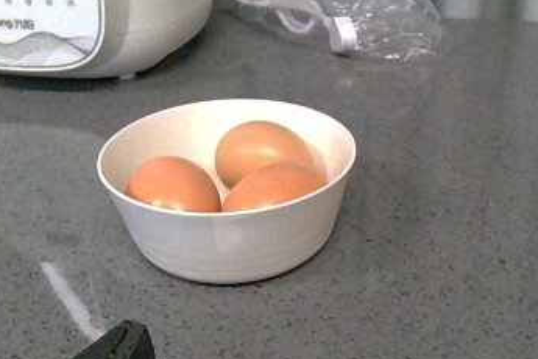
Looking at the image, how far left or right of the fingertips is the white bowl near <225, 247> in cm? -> left: 5.7
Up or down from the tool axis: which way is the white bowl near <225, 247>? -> down
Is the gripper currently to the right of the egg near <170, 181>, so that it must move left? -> yes
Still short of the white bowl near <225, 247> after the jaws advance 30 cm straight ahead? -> no
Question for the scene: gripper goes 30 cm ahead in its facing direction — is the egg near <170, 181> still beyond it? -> no
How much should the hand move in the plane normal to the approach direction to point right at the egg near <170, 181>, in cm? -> left: 8.5, then down: 6.1
